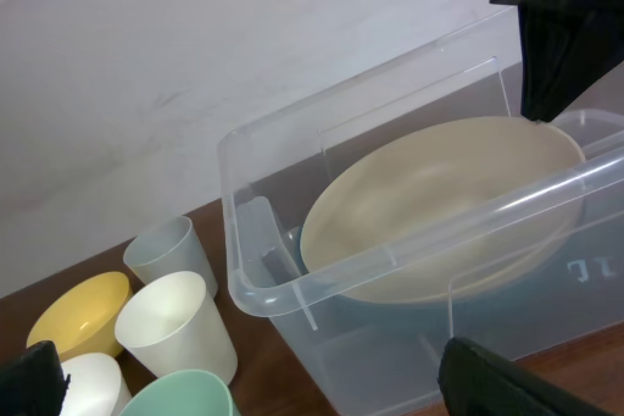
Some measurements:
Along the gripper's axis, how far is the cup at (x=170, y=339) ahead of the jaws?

That'd be 0.129 m.

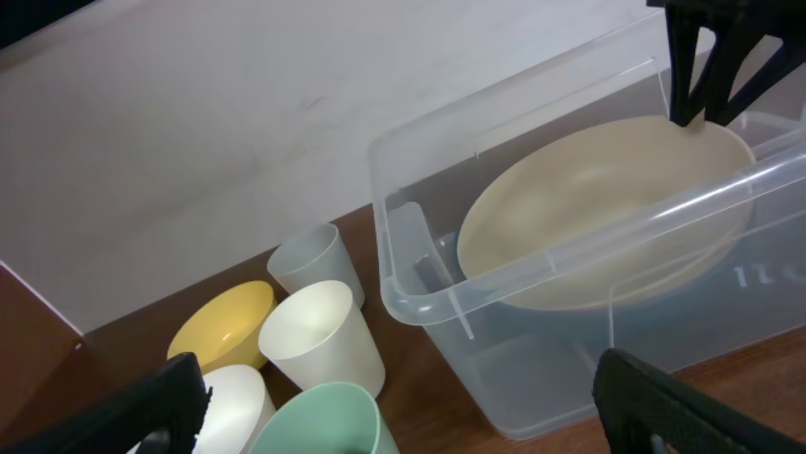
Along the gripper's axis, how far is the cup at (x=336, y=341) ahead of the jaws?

That'd be 0.137 m.

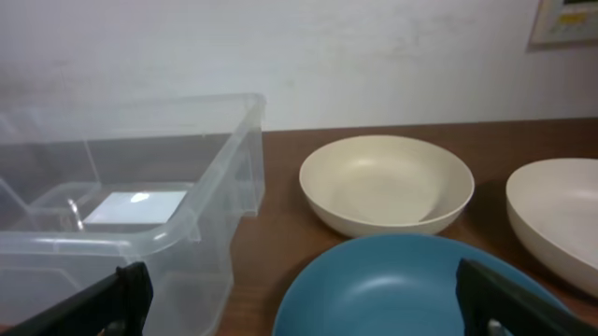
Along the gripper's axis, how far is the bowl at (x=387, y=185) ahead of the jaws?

That'd be 0.301 m.

